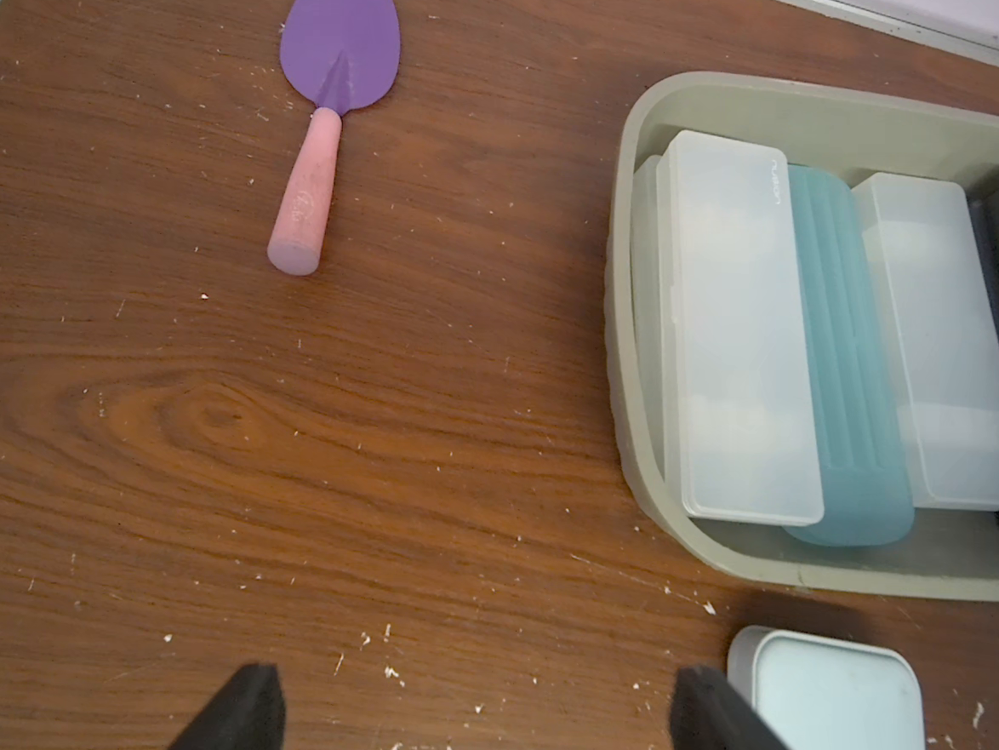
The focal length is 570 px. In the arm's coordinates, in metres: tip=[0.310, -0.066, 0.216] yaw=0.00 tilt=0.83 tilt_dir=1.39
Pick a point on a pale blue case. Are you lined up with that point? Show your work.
Pale blue case: pixel (835, 727)
Going straight down, the gripper lands at: (399, 592)
Offset right in the image: about 0.203 m
Offset up in the image: about -0.057 m
Image right, in the arm's axes = (cos(yaw), sin(yaw)) = (cos(0.00), sin(0.00)) = (1.000, 0.000)
Image up, in the arm's axes = (-sin(yaw), cos(yaw)) = (0.000, 1.000)
Move = offset right * image right + offset up * image up = 0.203 * (1.000, 0.000) + (-0.057) * (0.000, 1.000) = (0.203, -0.057) m
Goal = tip + move = (0.310, -0.066) + (0.203, -0.057) = (0.513, -0.123) m
Distance to move = sqrt(0.203^2 + (-0.057)^2) = 0.211 m
Lined up (within 0.02 m)? 0.211 >= 0.02, so no
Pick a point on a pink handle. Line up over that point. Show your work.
Pink handle: pixel (305, 201)
Going straight down, the gripper lands at: (399, 592)
Offset right in the image: about -0.059 m
Offset up in the image: about 0.182 m
Image right, in the arm's axes = (cos(yaw), sin(yaw)) = (cos(0.00), sin(0.00)) = (1.000, 0.000)
Image up, in the arm's axes = (-sin(yaw), cos(yaw)) = (0.000, 1.000)
Move = offset right * image right + offset up * image up = -0.059 * (1.000, 0.000) + 0.182 * (0.000, 1.000) = (-0.059, 0.182) m
Goal = tip + move = (0.310, -0.066) + (-0.059, 0.182) = (0.251, 0.116) m
Distance to move = sqrt((-0.059)^2 + 0.182^2) = 0.191 m
Lined up already (within 0.02 m)? 0.191 >= 0.02, so no
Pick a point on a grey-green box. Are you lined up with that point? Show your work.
Grey-green box: pixel (619, 294)
Going straight down, the gripper lands at: (399, 592)
Offset right in the image: about 0.099 m
Offset up in the image: about 0.130 m
Image right, in the arm's axes = (cos(yaw), sin(yaw)) = (cos(0.00), sin(0.00)) = (1.000, 0.000)
Image up, in the arm's axes = (-sin(yaw), cos(yaw)) = (0.000, 1.000)
Move = offset right * image right + offset up * image up = 0.099 * (1.000, 0.000) + 0.130 * (0.000, 1.000) = (0.099, 0.130) m
Goal = tip + move = (0.310, -0.066) + (0.099, 0.130) = (0.409, 0.064) m
Distance to move = sqrt(0.099^2 + 0.130^2) = 0.163 m
Lined up (within 0.02 m)? 0.163 >= 0.02, so no
